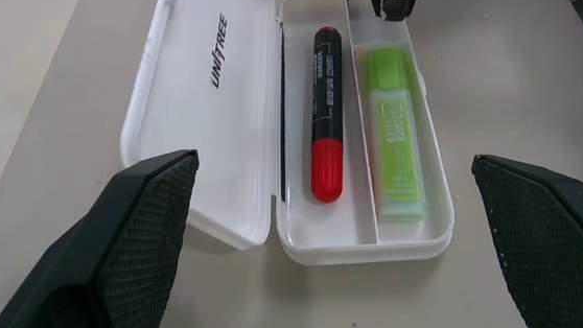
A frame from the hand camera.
What's the camera depth reading for the red marker at pixel (x=327, y=95)? approx. 241 millimeters
Grasp planning: width of the red marker at pixel (x=327, y=95)? approx. 17 millimeters
The green marker at pixel (x=397, y=167) width? approx. 25 millimeters
Say the depth of the case at pixel (x=223, y=85). approx. 212 millimeters
